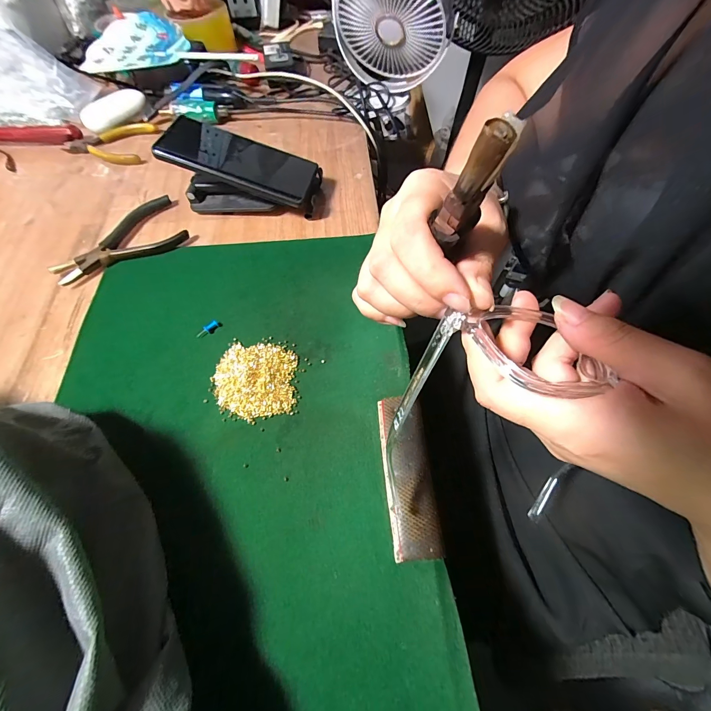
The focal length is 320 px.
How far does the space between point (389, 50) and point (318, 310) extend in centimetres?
40.3

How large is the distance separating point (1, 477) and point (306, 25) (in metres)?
0.823

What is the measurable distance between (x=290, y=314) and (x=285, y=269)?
0.056 metres

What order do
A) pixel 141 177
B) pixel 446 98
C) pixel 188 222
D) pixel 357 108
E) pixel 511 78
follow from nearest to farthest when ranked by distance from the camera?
1. pixel 511 78
2. pixel 188 222
3. pixel 141 177
4. pixel 357 108
5. pixel 446 98

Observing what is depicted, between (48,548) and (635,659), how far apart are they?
57.9 centimetres

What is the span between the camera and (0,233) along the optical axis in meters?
0.380

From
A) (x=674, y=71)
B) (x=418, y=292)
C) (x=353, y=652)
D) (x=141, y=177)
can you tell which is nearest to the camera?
(x=418, y=292)

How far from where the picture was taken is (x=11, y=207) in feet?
1.301

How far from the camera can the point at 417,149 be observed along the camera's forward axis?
1.927 feet

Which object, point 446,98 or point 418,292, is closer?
point 418,292

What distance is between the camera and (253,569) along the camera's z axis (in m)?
0.229

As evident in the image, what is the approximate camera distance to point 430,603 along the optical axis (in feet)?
0.706

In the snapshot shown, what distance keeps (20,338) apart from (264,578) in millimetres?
327

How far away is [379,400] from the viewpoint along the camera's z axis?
0.914 ft

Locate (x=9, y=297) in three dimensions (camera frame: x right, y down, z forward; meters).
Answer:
(-0.360, -0.060, 0.335)

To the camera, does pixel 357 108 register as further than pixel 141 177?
Yes

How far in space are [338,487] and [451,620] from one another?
111 millimetres

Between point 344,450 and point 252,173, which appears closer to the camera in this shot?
point 344,450

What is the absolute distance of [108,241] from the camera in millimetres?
355

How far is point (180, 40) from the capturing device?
0.472 metres

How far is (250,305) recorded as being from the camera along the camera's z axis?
33.1 centimetres

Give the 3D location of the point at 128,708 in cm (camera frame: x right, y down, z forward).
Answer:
(-10.5, 16.4, 14.9)

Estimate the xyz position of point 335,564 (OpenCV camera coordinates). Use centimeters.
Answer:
(-1.4, 14.7, 22.6)
